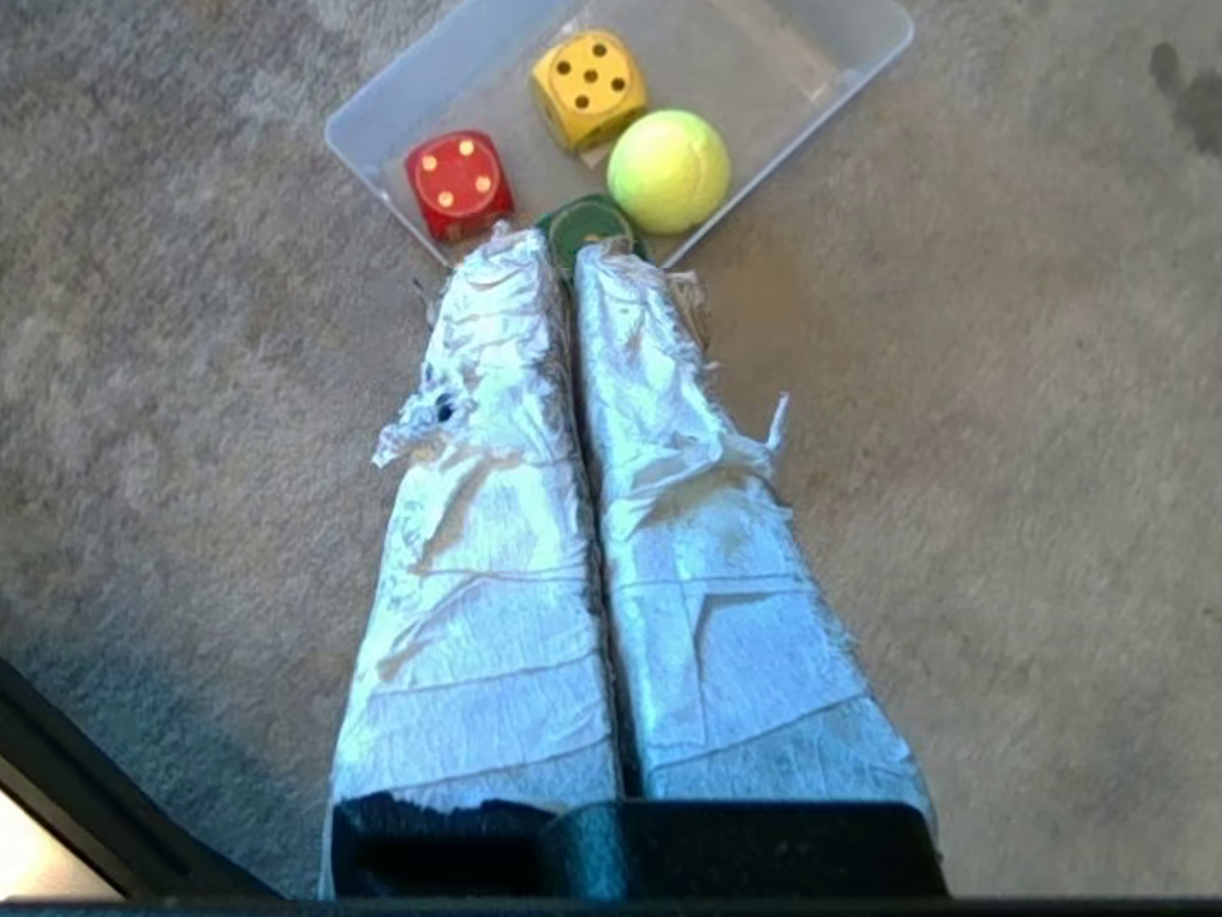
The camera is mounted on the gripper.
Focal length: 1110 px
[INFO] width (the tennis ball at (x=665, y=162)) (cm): 6.4
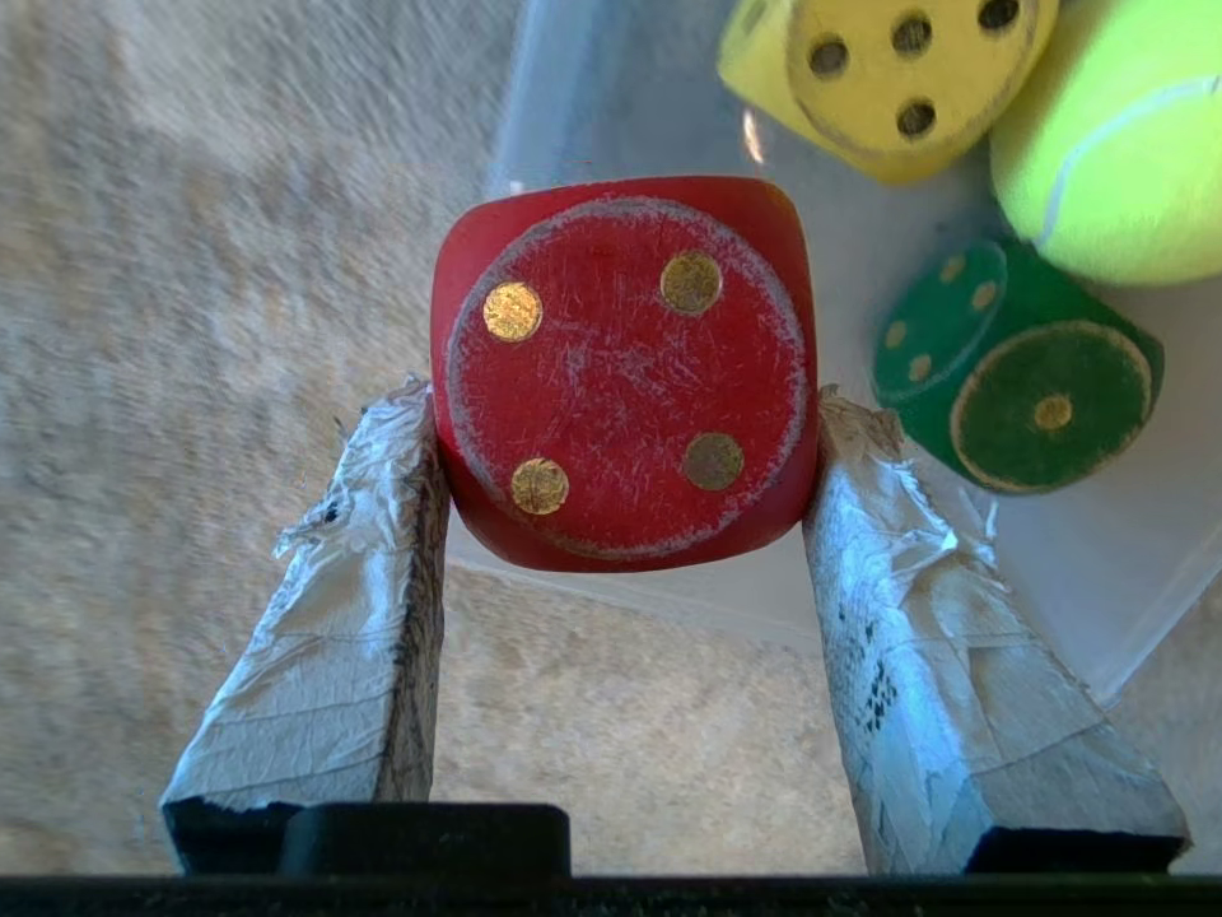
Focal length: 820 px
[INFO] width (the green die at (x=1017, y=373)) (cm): 6.3
